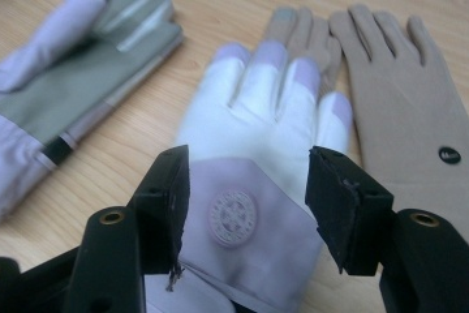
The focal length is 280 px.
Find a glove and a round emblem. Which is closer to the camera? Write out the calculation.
Glove: at (421, 155), depth ≈ 19.6 cm
Round emblem: at (233, 218), depth ≈ 14.6 cm
Comparison: 14.6 < 19.6
Closer to the camera: round emblem
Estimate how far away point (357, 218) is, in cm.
7.2
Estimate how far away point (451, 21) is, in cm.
28.4
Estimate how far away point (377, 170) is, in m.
0.193
